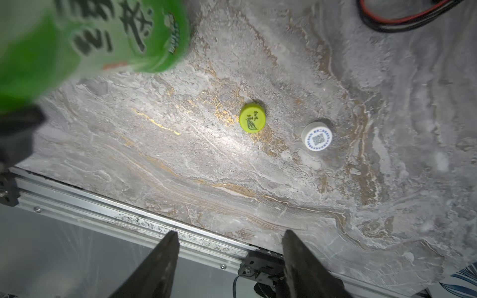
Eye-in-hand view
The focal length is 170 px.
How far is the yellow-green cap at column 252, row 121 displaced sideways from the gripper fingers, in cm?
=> Close to 2.2 cm to the right.
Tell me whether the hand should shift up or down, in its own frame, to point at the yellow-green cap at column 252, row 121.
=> Go up.
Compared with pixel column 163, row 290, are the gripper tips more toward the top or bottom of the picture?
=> The gripper tips are nearer the top of the picture than pixel column 163, row 290.
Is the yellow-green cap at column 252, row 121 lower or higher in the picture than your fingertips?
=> The yellow-green cap at column 252, row 121 is higher in the picture.
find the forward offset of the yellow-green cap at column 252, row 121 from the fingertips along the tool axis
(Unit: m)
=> About 0.115 m, forward only.
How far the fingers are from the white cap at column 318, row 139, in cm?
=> approx 14.7 cm
